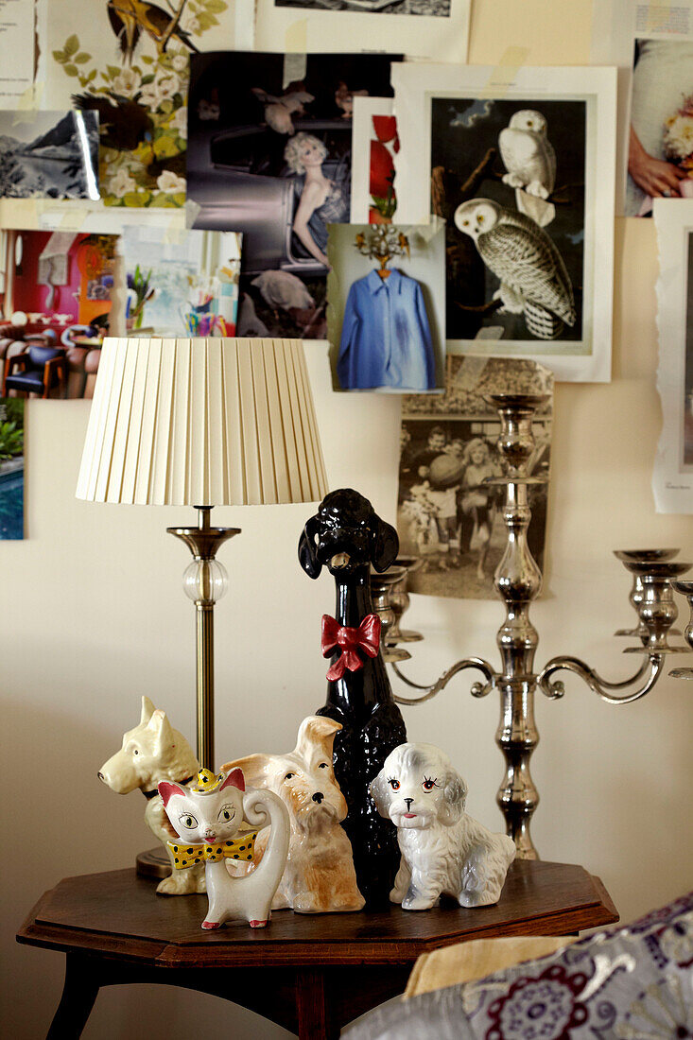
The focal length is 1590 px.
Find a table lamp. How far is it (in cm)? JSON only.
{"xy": [200, 453], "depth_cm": 148.8}
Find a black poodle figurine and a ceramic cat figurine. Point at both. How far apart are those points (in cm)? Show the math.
Black poodle figurine: pixel (358, 675), depth ≈ 147.7 cm
Ceramic cat figurine: pixel (229, 841), depth ≈ 137.9 cm
Offset across the image ≈ 17.6 cm
Depth offset = 147.7 - 137.9 = 9.8 cm
Distance = √(offset across the image² + depth offset²) = √(17.6² + 9.8²) = 20.1 cm
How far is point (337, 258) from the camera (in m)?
1.852
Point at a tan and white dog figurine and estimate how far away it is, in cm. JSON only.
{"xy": [309, 822], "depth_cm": 142.0}
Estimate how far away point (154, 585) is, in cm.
189.8
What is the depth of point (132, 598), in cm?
190.0
